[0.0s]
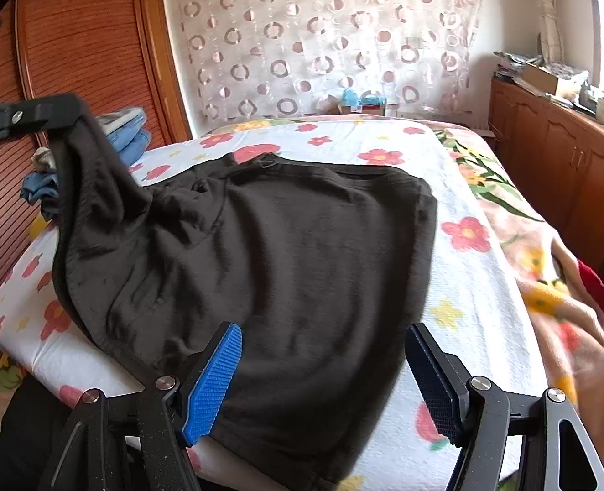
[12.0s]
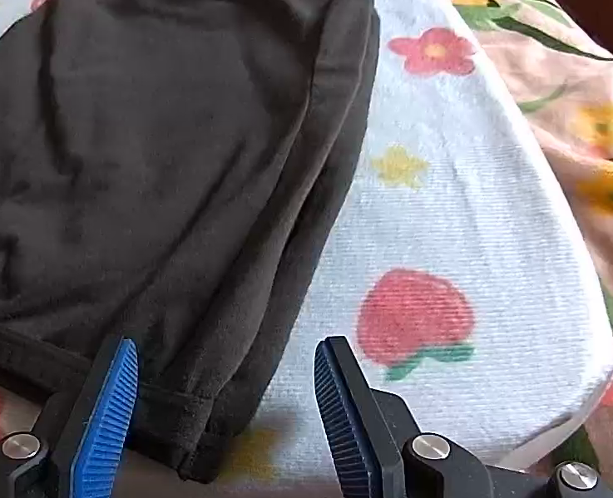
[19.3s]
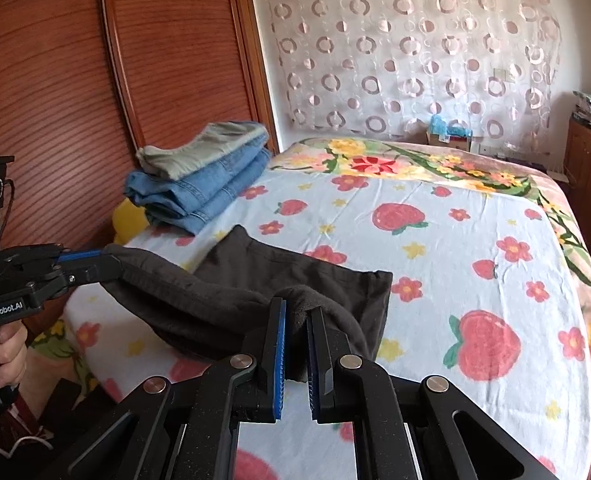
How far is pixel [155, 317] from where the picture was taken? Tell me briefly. The distance between the lens and pixel [155, 317] is 16.4 cm.
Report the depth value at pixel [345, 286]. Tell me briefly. The distance from the camera to pixel [345, 286] is 28.1 cm.
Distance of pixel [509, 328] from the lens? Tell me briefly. Pixel [509, 328] sits 20.7 cm from the camera.
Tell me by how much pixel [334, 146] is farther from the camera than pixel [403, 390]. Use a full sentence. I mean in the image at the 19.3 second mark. Seen from the camera, pixel [334, 146] lies further off than pixel [403, 390] by about 132.0 cm.
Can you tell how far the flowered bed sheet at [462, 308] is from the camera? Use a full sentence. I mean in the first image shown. The z-distance from the camera to the flowered bed sheet at [462, 308] is 15.0 cm.
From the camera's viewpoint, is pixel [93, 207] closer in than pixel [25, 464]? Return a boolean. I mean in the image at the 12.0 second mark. False
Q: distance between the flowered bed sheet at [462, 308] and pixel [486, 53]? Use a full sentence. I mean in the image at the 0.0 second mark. Going straight from the flowered bed sheet at [462, 308] to pixel [486, 53] covers 214.1 cm.
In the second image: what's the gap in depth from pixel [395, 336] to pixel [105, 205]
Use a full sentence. Seen from the camera, pixel [105, 205] lies further off than pixel [395, 336] by about 2.6 cm.
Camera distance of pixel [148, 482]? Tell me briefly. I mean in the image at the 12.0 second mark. The picture puts pixel [148, 482] at a depth of 12.2 cm.
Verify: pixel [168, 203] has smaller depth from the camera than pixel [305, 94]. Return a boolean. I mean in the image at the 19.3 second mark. True
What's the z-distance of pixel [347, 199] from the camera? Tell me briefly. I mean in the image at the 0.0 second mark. The camera is separated from pixel [347, 199] by 25.1 cm.
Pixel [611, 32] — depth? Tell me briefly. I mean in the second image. The distance from the camera to pixel [611, 32] is 130.7 cm.
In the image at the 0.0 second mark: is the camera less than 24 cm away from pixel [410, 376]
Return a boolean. True
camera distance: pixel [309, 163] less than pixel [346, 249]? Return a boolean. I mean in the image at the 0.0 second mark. False
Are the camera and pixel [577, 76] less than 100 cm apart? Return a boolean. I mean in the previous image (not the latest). True
